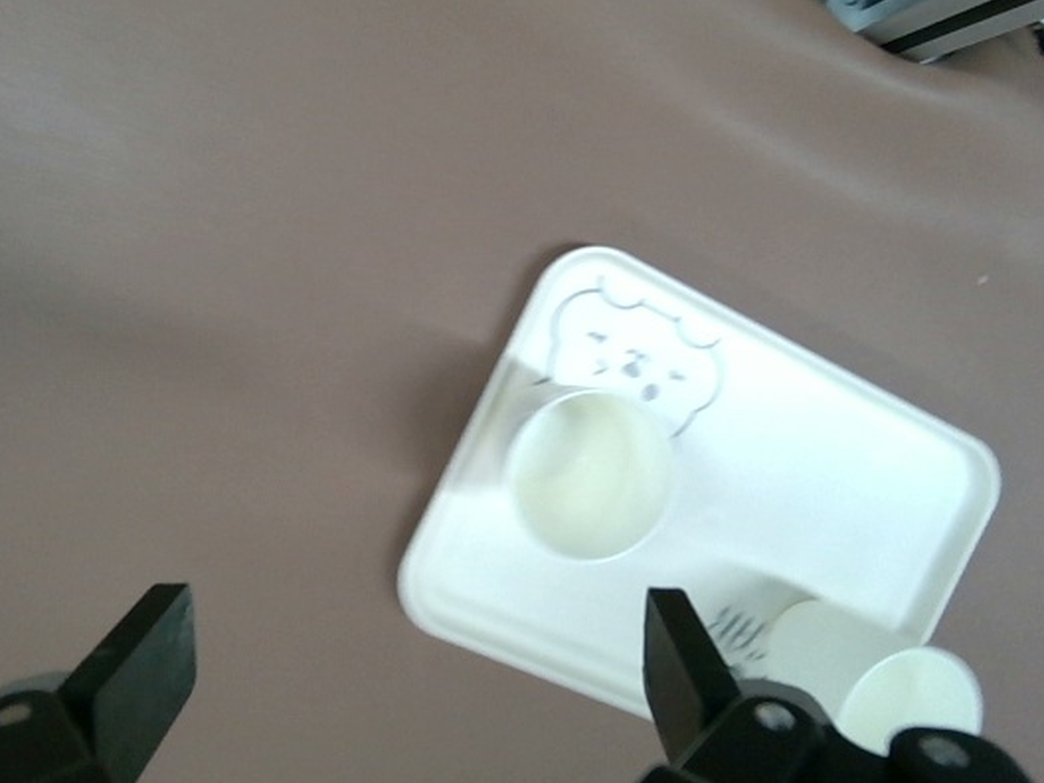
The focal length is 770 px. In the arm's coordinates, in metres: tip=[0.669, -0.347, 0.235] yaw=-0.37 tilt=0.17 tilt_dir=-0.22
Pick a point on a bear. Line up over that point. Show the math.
Bear: at (635, 358)
Going straight down, the gripper lands at: (372, 433)
Gap right in the picture: about 0.140 m
Gap up in the picture: about 0.034 m
Picture right, in the arm's axes = (cos(yaw), sin(yaw)) = (cos(-0.37), sin(-0.37)) = (0.932, -0.362)
Picture up, in the arm's axes = (-sin(yaw), cos(yaw)) = (0.362, 0.932)
Move = gap right * picture right + gap up * picture up = 0.140 * (0.932, -0.362) + 0.034 * (0.362, 0.932) = (0.143, -0.019) m
New position = tip + move = (0.669, -0.347) + (0.143, -0.019) = (0.812, -0.366) m
Length of the move = sqrt(0.143^2 + (-0.019)^2) = 0.144 m
Lined up before the move (within 0.02 m)? 0.144 >= 0.02, so no
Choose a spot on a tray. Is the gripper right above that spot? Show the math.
Tray: at (827, 439)
Going straight down, the gripper lands at: (372, 433)
Gap right in the picture: about 0.256 m
Gap up in the picture: about -0.016 m
Picture right, in the arm's axes = (cos(yaw), sin(yaw)) = (cos(-0.37), sin(-0.37)) = (0.932, -0.362)
Picture up, in the arm's axes = (-sin(yaw), cos(yaw)) = (0.362, 0.932)
Move = gap right * picture right + gap up * picture up = 0.256 * (0.932, -0.362) + (-0.016) * (0.362, 0.932) = (0.233, -0.108) m
New position = tip + move = (0.669, -0.347) + (0.233, -0.108) = (0.902, -0.455) m
Length of the move = sqrt(0.233^2 + (-0.108)^2) = 0.257 m
Lined up (within 0.02 m)? 0.257 >= 0.02, so no
